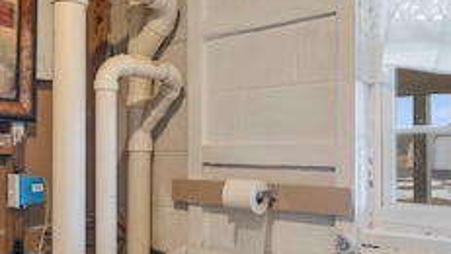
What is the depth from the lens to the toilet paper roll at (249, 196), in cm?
159.3
